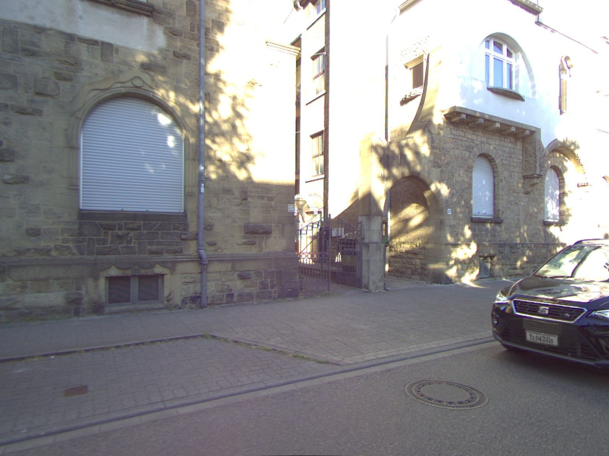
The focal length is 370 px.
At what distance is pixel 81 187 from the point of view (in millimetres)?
6628

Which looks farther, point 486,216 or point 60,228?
point 486,216

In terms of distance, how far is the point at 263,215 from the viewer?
8.18 metres

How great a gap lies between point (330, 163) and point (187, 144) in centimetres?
942

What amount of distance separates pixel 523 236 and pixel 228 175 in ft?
35.8

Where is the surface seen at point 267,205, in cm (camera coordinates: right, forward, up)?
(-82, 820, 49)

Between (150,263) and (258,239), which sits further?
(258,239)

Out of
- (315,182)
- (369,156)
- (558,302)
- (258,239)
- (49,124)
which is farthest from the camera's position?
(315,182)

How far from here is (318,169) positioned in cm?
1983

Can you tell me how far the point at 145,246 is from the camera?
6.99m

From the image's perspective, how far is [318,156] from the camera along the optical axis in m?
19.9

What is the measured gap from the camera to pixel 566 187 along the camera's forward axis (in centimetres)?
1477

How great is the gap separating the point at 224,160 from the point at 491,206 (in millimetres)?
9390

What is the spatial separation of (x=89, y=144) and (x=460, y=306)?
25.7 ft

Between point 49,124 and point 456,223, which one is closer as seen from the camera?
point 49,124

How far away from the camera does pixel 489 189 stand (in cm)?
1267

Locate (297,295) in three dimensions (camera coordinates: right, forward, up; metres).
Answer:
(-0.16, 8.55, -1.49)

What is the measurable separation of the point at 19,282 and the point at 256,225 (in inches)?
164

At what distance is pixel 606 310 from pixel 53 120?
8.19m

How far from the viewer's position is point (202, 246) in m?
7.46

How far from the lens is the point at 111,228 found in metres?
6.70

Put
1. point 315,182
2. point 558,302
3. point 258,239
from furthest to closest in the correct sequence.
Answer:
point 315,182, point 258,239, point 558,302

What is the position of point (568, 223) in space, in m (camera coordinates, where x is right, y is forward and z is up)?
(10.48, 14.89, 0.17)
